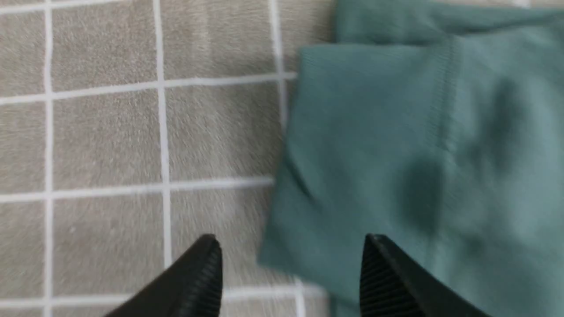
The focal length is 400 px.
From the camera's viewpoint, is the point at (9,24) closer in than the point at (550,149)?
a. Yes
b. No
b
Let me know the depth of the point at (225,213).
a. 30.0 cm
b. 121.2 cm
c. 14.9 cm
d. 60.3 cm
c
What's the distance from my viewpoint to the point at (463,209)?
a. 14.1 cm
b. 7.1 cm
a
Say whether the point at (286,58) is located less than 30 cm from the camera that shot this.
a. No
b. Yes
b
